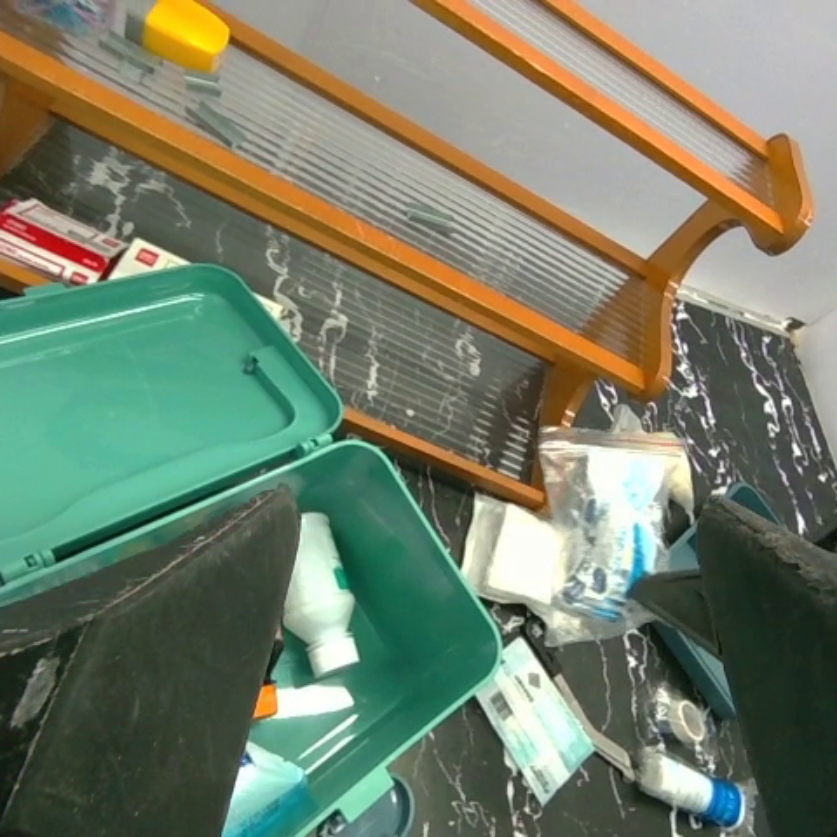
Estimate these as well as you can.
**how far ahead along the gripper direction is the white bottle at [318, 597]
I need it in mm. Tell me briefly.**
106 millimeters from the fingertips.

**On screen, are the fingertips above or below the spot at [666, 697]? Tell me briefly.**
The fingertips appear above the spot at [666, 697] in the 2D image.

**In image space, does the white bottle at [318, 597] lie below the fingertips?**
Yes.

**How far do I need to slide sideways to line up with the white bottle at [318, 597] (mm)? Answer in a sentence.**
It comes to 112 millimeters left.

